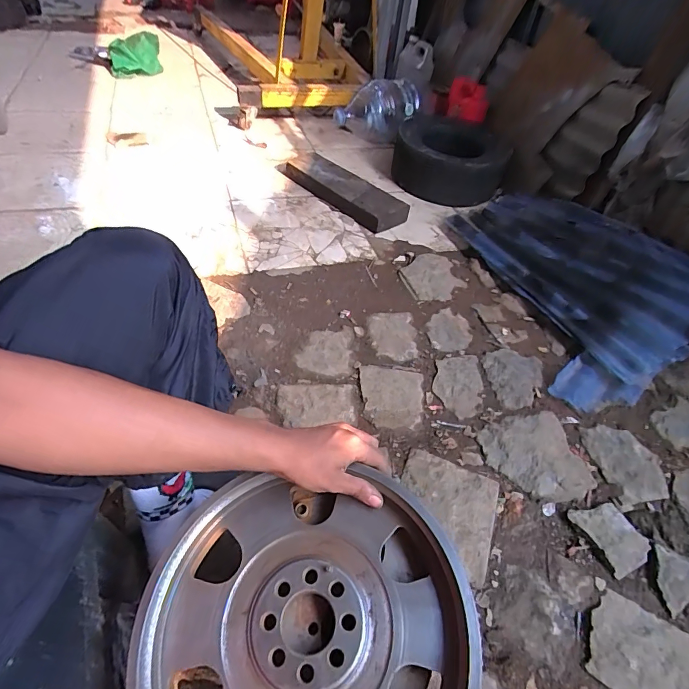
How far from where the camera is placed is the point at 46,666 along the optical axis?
37.1cm

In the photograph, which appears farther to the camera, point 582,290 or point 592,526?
point 582,290

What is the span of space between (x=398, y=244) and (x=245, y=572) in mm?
1131

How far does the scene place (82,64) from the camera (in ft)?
6.40

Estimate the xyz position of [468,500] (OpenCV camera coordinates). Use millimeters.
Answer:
(229, 288, 735)

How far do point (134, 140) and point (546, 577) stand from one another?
1854 millimetres

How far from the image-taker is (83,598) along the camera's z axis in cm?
40.6

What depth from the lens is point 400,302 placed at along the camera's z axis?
3.713 ft

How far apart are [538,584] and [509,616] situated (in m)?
0.08

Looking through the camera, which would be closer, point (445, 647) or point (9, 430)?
point (9, 430)

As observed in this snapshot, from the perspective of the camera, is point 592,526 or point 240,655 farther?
point 592,526

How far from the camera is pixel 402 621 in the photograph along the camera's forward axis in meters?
0.39

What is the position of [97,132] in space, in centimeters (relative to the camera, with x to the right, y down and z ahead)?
(-96.0, -82.4, 155.0)

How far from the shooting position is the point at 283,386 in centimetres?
88.1

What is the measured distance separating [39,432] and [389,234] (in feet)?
4.04

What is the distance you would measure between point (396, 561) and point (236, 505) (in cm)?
18.7

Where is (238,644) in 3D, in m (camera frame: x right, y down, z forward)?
(-0.101, 0.285, 0.379)

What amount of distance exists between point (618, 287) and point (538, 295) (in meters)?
0.20

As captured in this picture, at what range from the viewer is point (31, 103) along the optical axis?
63.51 inches

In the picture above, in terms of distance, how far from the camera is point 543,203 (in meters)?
1.35

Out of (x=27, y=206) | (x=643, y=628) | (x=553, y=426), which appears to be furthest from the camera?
(x=27, y=206)

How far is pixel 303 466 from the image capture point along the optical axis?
0.41 meters

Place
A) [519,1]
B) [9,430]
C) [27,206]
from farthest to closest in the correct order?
[519,1]
[27,206]
[9,430]
